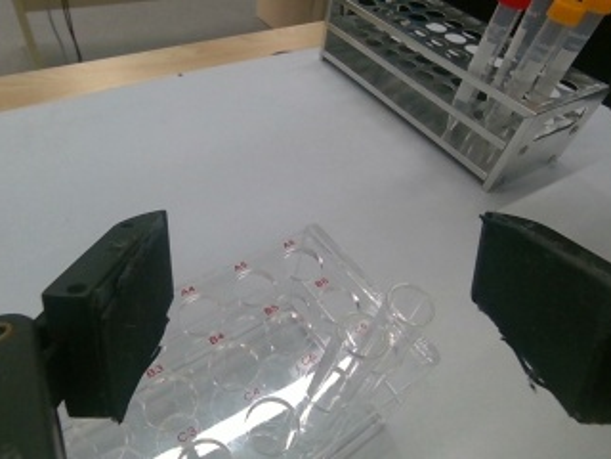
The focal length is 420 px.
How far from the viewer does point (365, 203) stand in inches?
12.40

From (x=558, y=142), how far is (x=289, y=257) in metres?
0.291

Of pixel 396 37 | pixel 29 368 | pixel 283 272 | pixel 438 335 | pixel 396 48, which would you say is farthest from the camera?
pixel 396 48

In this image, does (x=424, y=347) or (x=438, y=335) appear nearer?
(x=424, y=347)

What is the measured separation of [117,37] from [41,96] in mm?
1788

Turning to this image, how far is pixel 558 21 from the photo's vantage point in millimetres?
292

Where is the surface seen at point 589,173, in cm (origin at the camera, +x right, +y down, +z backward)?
(25.3, -5.0, -38.4)

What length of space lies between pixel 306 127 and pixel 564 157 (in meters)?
0.240

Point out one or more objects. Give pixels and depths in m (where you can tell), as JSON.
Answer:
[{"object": "clear tube", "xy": [398, 331]}, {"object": "plate", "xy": [247, 352], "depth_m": 0.150}]

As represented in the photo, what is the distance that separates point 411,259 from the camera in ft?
0.933

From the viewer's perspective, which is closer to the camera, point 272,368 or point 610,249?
point 272,368

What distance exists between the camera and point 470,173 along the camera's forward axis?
14.13 inches

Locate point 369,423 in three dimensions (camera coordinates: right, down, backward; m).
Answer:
(0.031, 0.095, -0.204)

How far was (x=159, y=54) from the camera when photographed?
0.469 metres

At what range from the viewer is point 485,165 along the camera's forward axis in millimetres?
340

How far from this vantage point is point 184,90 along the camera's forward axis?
0.387m

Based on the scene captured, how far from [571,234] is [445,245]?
106 millimetres

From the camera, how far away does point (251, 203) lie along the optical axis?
0.298 meters
